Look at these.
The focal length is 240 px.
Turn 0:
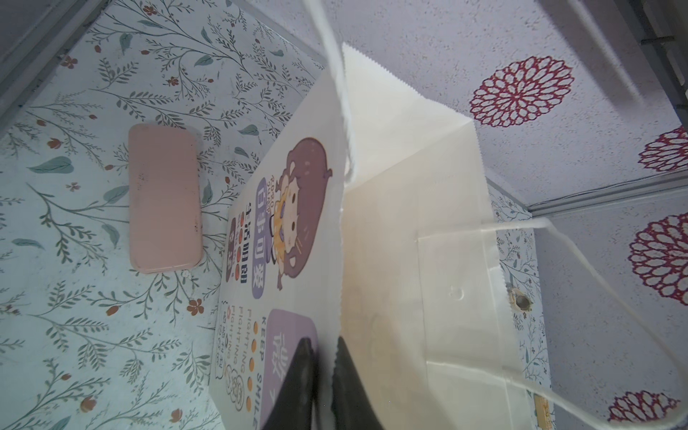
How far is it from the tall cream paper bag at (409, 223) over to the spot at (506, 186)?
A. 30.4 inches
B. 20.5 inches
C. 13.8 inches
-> A
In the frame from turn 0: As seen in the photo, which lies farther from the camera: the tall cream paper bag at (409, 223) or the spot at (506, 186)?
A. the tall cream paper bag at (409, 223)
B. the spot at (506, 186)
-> B
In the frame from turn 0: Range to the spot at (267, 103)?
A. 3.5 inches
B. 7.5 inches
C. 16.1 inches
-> C
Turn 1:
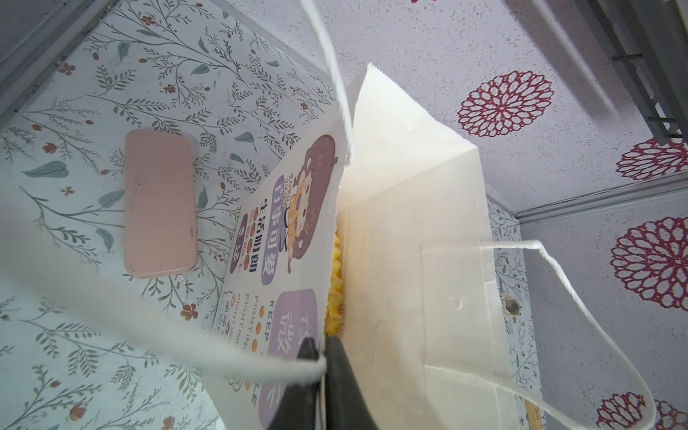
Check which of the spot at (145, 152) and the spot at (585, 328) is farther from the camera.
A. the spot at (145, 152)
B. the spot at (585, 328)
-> B
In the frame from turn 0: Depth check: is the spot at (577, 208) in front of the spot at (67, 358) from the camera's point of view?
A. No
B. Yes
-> A
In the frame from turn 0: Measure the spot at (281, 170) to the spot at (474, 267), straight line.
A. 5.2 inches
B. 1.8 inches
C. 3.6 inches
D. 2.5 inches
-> A
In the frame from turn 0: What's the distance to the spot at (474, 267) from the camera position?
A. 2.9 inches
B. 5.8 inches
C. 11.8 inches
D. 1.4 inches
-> B
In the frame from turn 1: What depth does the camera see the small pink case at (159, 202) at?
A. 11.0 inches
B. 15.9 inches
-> A
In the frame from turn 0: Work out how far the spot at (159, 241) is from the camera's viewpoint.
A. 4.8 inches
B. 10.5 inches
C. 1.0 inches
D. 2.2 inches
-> B
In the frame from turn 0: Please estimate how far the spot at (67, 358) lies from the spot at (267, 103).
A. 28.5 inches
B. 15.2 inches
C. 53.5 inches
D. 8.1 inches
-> B
